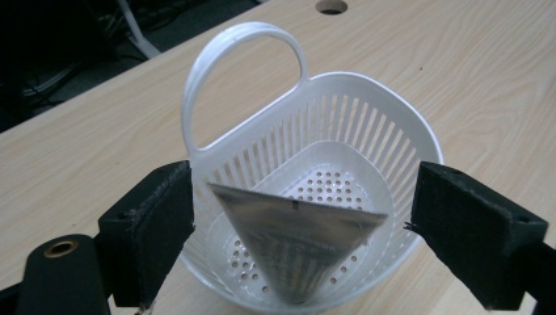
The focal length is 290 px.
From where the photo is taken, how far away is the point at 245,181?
21.3 centimetres

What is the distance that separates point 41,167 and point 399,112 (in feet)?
1.119

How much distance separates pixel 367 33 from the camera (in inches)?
15.52

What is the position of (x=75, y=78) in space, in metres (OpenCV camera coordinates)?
(-1.013, -0.398, 1.411)

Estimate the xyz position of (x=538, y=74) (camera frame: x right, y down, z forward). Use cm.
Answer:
(30.8, -9.9, 33.4)

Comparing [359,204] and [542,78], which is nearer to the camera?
[359,204]

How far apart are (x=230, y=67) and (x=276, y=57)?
62mm

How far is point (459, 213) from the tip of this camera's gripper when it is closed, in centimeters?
5.4

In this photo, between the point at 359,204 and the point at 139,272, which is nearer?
the point at 139,272

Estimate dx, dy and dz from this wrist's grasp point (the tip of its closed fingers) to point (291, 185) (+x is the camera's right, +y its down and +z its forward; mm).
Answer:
(3, 18, 146)

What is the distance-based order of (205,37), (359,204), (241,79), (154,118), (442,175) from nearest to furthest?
(442,175), (359,204), (154,118), (241,79), (205,37)

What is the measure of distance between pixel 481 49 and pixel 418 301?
33.2 centimetres

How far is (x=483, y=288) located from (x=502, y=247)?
0.045 ft

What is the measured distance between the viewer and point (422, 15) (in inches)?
16.29

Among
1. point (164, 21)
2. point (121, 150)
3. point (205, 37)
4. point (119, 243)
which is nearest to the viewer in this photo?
point (119, 243)

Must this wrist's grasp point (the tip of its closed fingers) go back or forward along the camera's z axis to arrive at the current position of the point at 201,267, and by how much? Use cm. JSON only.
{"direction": "forward", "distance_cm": 4.8}

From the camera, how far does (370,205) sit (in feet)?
0.809

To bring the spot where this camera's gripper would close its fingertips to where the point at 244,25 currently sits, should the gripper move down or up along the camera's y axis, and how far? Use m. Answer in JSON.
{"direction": "up", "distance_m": 0.072}

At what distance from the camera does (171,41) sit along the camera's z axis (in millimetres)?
1547

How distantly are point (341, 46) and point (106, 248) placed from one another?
1.242ft

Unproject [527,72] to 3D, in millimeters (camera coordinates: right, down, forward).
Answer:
(297, -101, 336)

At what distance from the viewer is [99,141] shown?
305mm

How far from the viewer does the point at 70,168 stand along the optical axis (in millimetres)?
287

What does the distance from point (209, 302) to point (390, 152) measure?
0.176 metres

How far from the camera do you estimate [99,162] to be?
0.951 feet

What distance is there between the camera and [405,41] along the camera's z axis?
38.0 centimetres

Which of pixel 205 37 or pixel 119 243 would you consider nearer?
pixel 119 243
